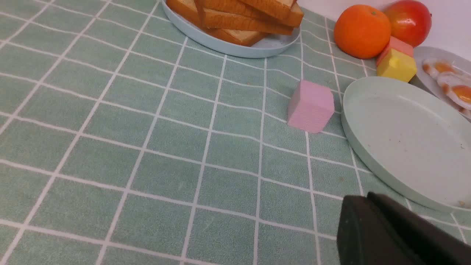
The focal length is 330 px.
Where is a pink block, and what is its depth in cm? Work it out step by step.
Location: (311, 107)
Edges: (303, 130), (319, 84)
Span in pixels = sqrt((319 - 303)^2 + (130 - 84)^2) = 49 px
Real span: about 4.7 cm
Distance from the camera = focal length * real span / span in pixels = 330 * 4.7 / 49 = 31.7 cm
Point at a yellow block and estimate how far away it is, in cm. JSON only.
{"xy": [397, 66], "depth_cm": 42.2}
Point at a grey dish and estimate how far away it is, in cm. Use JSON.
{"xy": [428, 55], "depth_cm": 51.7}
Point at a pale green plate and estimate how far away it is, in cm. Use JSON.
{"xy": [412, 143], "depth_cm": 36.1}
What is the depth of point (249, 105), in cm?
32.5
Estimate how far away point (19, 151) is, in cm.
21.0
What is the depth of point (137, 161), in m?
0.23
